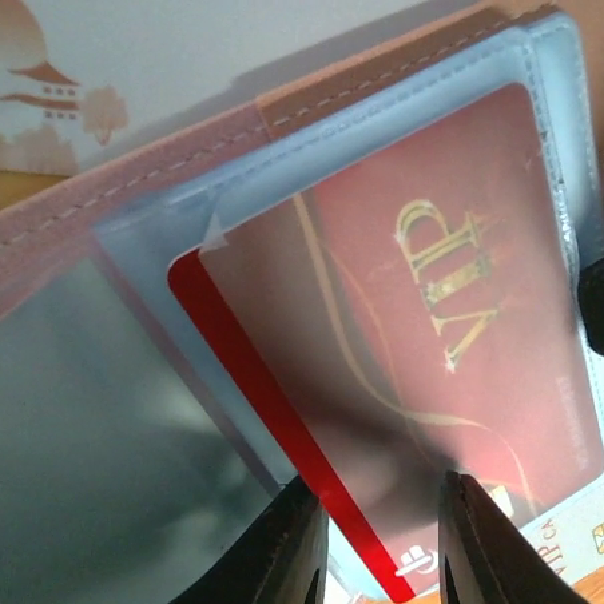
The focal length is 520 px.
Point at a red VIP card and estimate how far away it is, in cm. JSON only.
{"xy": [389, 314], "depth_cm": 7.8}
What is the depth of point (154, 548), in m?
0.10
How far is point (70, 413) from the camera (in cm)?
7.9
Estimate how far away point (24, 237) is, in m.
0.07
